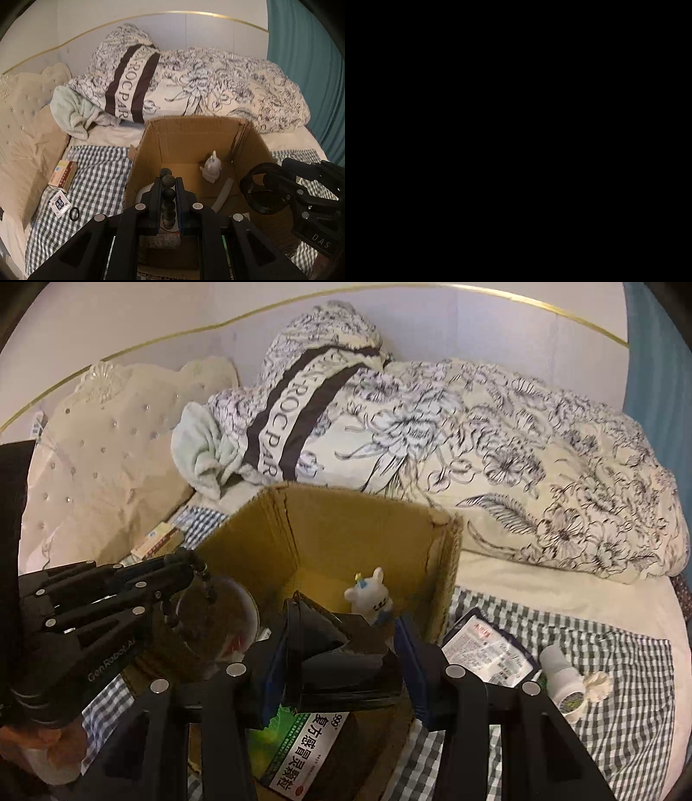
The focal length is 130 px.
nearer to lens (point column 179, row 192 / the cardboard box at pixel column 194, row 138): point column 179, row 192
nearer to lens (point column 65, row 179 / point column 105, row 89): point column 65, row 179
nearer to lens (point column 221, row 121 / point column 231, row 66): point column 221, row 121
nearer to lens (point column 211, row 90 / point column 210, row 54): point column 211, row 90
